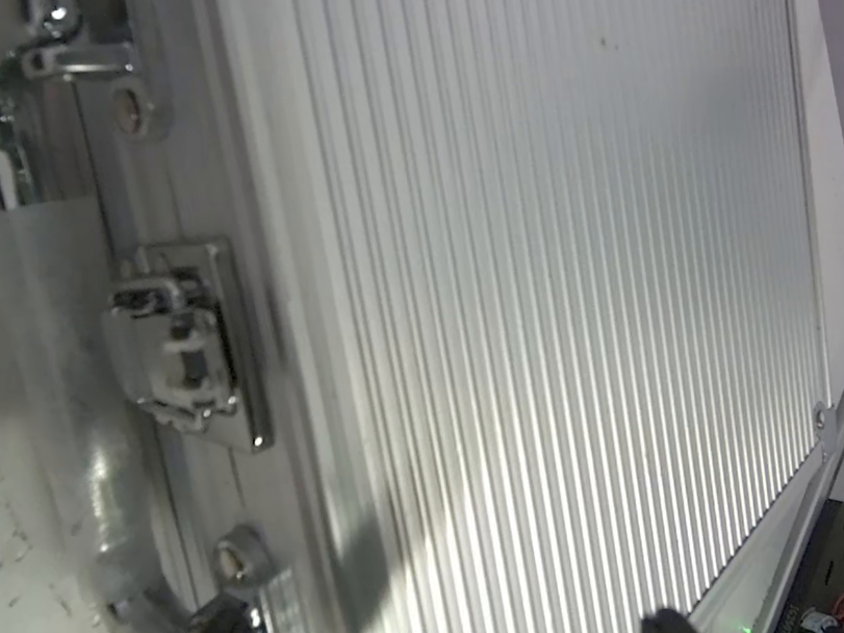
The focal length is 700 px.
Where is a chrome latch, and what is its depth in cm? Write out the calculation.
Pixel: (173, 322)
Opposite edges: (158, 247), (197, 435)
Span in pixels = √((197 - 158)² + (435 - 247)²) = 192 px
Real span ≈ 2.6 cm
Distance from the camera = focal length · real span / span in pixels = 700 · 2.6 / 192 = 9.5 cm
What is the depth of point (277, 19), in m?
0.09
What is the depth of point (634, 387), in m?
0.15
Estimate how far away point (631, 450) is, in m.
0.15
